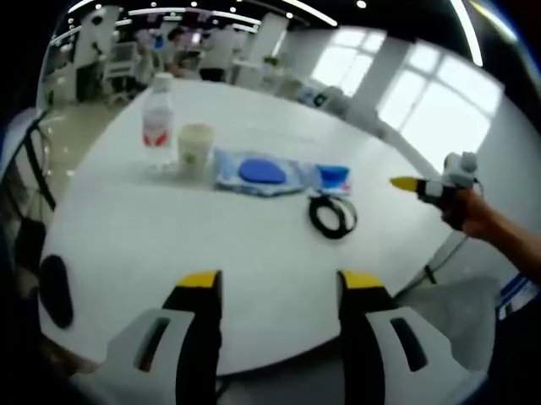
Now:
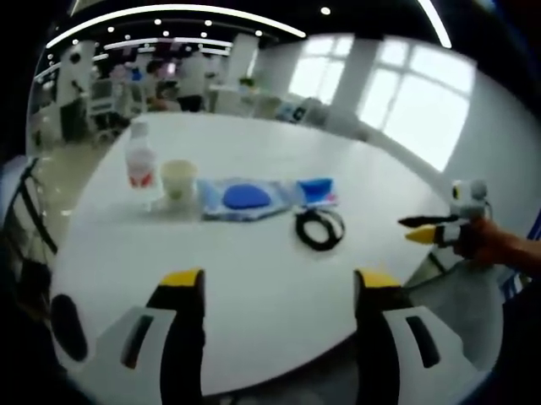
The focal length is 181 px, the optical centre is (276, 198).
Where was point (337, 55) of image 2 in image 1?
[366, 49]
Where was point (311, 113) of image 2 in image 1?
[332, 102]
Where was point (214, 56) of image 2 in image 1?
[241, 32]
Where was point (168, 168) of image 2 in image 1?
[186, 129]
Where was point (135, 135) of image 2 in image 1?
[157, 90]
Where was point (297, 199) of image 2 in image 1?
[314, 182]
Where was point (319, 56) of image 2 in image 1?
[347, 47]
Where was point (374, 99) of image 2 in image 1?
[396, 100]
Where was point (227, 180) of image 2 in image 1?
[245, 153]
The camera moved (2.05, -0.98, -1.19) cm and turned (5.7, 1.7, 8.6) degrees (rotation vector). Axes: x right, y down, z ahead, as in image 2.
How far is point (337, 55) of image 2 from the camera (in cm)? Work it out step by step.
Match in image 1: (366, 49)
Lens distortion: too large to triangulate
Depth by eye ≈ 266.6 cm
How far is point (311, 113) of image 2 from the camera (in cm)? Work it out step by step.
Match in image 1: (332, 102)
Lens distortion: too large to triangulate
Depth by eye ≈ 221.6 cm
